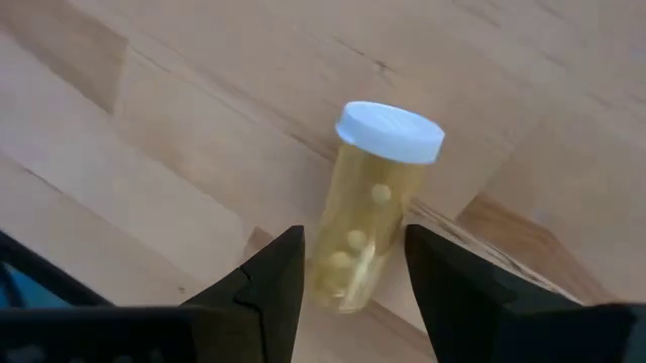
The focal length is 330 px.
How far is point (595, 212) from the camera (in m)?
0.091
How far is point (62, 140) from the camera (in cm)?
13.5
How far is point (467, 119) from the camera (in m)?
0.091
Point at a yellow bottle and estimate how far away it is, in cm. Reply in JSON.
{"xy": [372, 206], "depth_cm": 9.4}
